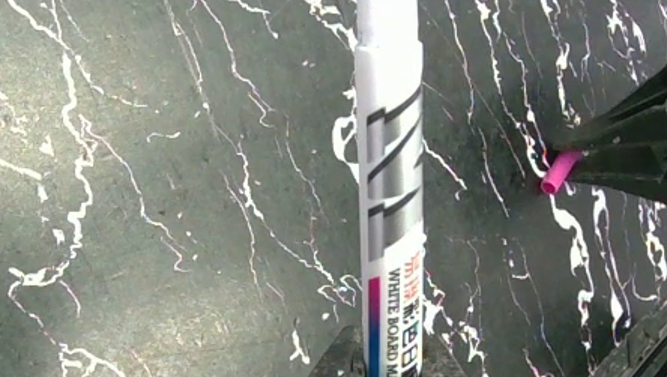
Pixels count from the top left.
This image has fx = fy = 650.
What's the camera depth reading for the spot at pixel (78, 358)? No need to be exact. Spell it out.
two hundred twenty-three millimetres
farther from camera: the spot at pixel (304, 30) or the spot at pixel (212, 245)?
the spot at pixel (304, 30)
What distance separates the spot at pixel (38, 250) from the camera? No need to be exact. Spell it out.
two hundred twenty-one millimetres
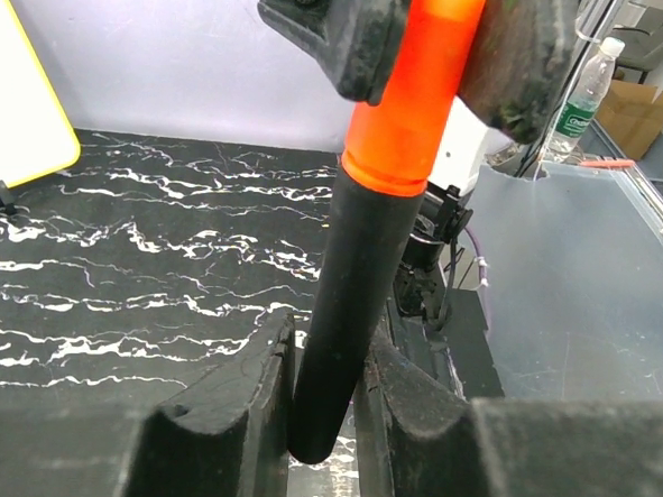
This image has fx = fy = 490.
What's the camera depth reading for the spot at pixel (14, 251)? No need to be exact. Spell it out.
five hundred sixty-seven millimetres
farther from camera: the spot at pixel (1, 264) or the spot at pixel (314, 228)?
the spot at pixel (314, 228)
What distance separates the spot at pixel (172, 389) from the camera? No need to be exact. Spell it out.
four hundred eighty-three millimetres
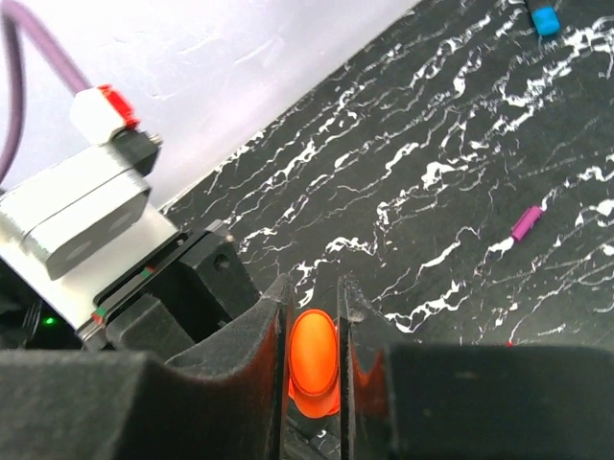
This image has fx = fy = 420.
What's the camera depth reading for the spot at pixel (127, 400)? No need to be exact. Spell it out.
thirty-four millimetres
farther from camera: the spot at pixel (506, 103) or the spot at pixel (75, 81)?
the spot at pixel (506, 103)
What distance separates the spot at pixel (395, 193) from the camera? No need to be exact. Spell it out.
five hundred eighteen millimetres
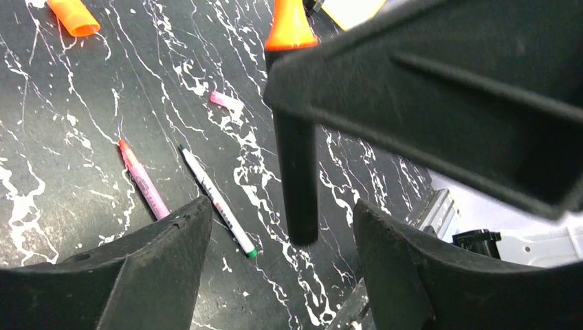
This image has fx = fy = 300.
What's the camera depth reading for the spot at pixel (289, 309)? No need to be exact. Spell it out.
three hundred twenty-two millimetres
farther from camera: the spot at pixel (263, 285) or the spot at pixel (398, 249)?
the spot at pixel (263, 285)
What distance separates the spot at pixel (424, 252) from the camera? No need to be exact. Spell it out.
seventy-nine millimetres
